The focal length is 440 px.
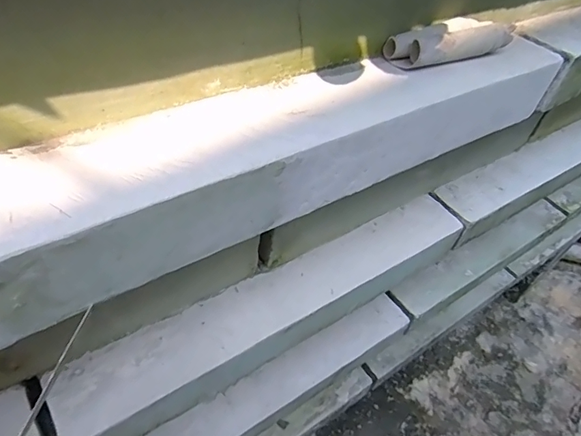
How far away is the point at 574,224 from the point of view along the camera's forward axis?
154.8cm

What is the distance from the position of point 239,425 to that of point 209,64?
1.959ft

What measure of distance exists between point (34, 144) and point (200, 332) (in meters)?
0.298

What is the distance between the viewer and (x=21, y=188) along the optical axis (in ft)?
0.851

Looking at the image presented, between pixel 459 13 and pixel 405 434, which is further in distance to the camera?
pixel 405 434

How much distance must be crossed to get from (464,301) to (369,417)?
1.912 feet

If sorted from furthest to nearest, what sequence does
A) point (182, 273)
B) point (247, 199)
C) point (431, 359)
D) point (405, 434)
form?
point (431, 359)
point (405, 434)
point (182, 273)
point (247, 199)

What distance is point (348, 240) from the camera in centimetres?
63.4

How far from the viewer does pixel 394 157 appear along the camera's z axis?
408 mm

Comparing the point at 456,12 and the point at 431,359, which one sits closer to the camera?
the point at 456,12

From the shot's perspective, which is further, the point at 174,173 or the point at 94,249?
the point at 174,173

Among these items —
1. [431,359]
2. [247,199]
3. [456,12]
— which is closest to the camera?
[247,199]

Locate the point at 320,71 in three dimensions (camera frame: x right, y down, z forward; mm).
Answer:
(28, -134, 399)

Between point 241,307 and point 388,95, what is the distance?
1.009 ft

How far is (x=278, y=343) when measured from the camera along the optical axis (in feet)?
1.813

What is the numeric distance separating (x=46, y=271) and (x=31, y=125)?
3.90 inches

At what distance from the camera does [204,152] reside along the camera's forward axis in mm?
300

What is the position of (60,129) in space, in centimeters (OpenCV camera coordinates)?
(-15.5, -5.9, 29.4)

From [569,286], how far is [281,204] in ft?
6.868

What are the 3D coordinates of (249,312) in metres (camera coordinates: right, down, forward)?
(-0.050, 0.116, 0.541)

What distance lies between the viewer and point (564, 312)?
6.274ft

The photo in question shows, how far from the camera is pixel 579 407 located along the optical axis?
1.656 meters

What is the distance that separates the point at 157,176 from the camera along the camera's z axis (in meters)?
0.281
